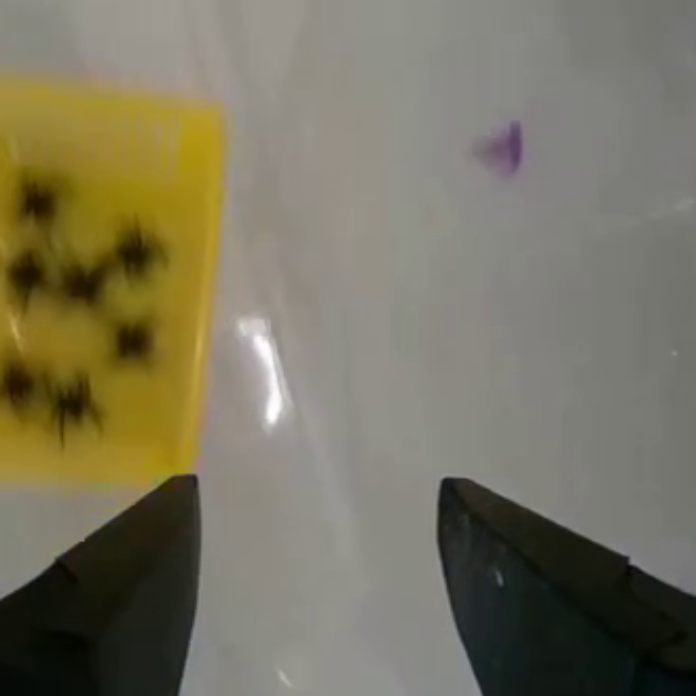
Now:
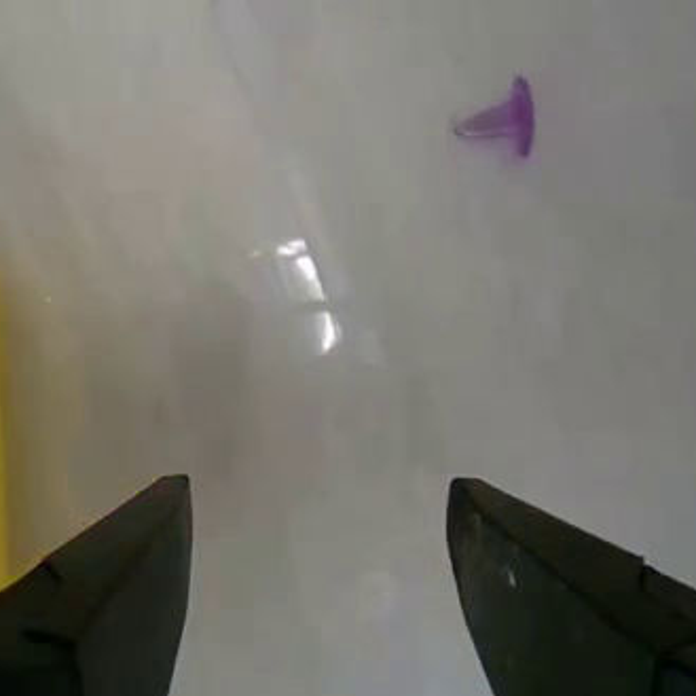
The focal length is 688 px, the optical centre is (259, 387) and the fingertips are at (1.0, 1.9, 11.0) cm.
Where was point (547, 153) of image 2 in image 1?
[527, 177]
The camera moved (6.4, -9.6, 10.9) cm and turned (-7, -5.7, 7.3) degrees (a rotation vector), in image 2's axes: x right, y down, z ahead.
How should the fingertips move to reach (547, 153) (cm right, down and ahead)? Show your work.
Same point in image 1: (527, 177)
Lens distortion: small
With the camera's turn undone = (527, 177) rotated by (7, 5.7, -7.3) degrees = (588, 28)
Parallax in y = 28 - 153 = -125 px
Pixels from centre = 28 - 387 = -359 px
Depth = (focal length * move down - pixels from centre * move ahead) / parallax = (688 * (-9.6) - (-359) * 10.9) / (-125) = (-6604.8 - (-3913.1)) / (-125) = -2691.7 / (-125) = 21.5 cm
Right of the camera = (x - centre x) * depth / focal length = (547 - 259) * 21.5 / 688 = 9.0 cm
Down from the camera = (y - centre y) * depth / focal length = (153 - 387) * 21.5 / 688 = -7.3 cm
From the fingertips = (right, down, depth) - fingertips = (9.0, -7.3, 21.5) - (1.0, 1.9, 11.0) = (8.0, -9.2, 10.5) cm
Would the fingertips close on that exact spot? no
